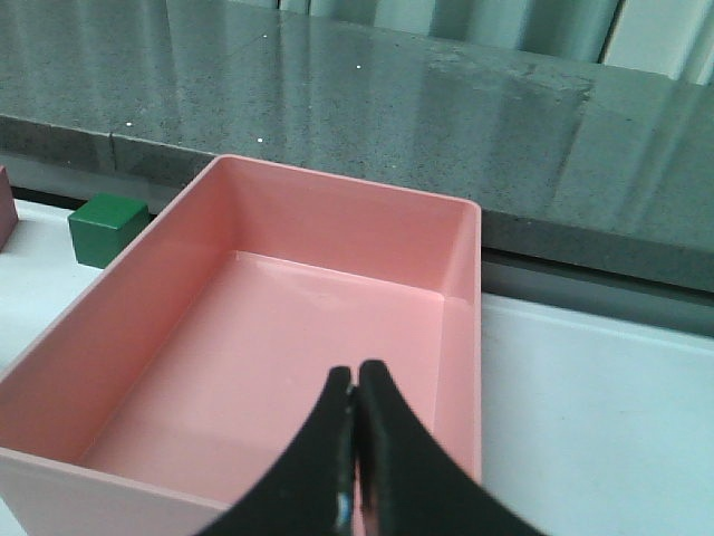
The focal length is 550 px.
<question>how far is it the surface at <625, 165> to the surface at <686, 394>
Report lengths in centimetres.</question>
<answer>26.7</answer>
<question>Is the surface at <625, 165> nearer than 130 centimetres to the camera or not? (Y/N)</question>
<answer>Y.</answer>
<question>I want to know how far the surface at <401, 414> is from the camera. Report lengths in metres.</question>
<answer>0.090</answer>
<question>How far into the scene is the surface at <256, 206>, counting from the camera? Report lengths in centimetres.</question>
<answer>51.3</answer>
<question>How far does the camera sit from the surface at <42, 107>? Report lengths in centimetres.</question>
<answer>54.7</answer>
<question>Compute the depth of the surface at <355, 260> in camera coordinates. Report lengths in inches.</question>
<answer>20.9</answer>
